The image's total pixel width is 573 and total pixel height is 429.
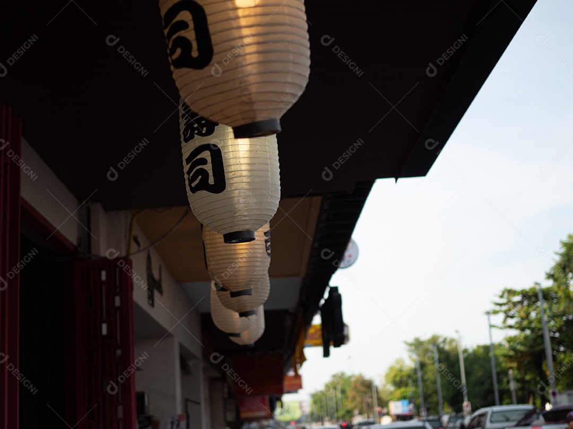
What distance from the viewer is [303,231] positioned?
1019 centimetres

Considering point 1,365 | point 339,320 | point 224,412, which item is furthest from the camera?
point 224,412

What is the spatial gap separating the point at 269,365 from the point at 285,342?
102 centimetres

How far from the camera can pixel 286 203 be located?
29.3 ft

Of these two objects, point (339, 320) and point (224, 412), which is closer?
point (339, 320)

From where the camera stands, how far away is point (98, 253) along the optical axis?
23.5 ft

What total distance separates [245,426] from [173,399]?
1668 inches

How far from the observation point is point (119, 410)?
723 cm

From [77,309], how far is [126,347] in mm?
645

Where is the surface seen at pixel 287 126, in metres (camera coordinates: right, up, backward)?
(0.01, 0.79, -5.82)

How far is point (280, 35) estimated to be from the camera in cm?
246

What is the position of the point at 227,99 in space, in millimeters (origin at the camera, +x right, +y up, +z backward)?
(-225, 438, -2443)

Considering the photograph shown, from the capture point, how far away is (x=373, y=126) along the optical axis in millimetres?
5910

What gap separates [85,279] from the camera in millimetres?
6688

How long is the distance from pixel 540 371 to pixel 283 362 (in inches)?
833

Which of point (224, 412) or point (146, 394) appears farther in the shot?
point (224, 412)

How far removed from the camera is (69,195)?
269 inches

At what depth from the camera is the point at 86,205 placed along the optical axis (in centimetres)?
718

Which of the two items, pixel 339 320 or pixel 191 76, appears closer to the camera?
pixel 191 76

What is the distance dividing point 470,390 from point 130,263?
58.0 meters

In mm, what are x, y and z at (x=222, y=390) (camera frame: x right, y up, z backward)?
(-2396, -6592, -24109)

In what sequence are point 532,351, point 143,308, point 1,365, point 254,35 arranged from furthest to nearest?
1. point 532,351
2. point 143,308
3. point 1,365
4. point 254,35

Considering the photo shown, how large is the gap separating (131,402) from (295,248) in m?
5.08
